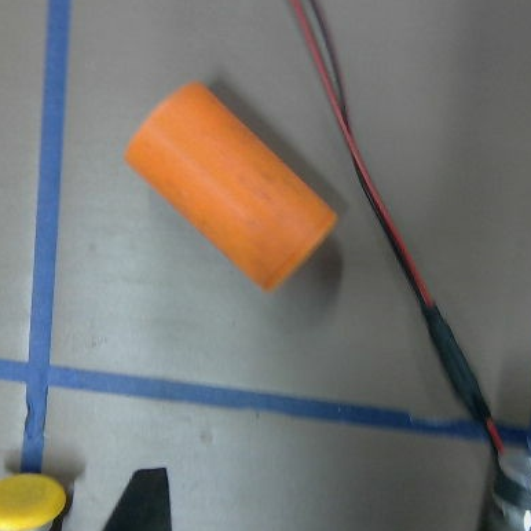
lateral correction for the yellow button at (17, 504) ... Left
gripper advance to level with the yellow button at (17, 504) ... 11.2 centimeters
